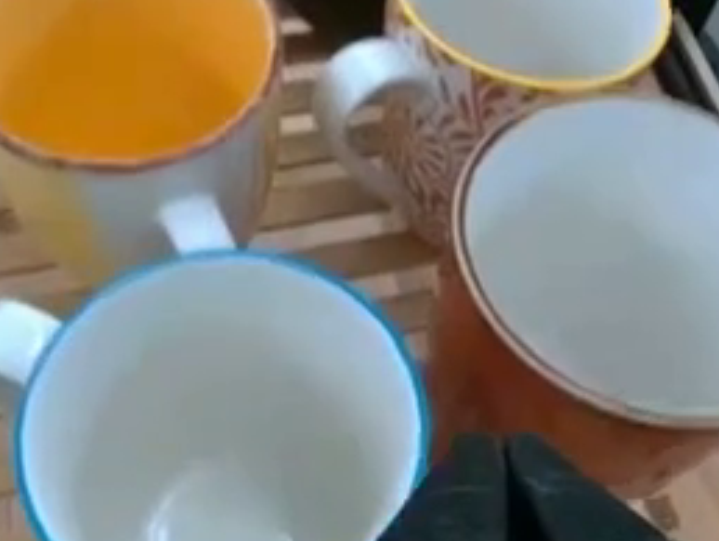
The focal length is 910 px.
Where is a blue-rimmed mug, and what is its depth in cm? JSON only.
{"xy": [221, 436], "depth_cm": 25.9}
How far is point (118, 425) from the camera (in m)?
0.226
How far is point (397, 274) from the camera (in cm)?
33.9
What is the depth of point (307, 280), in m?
0.210
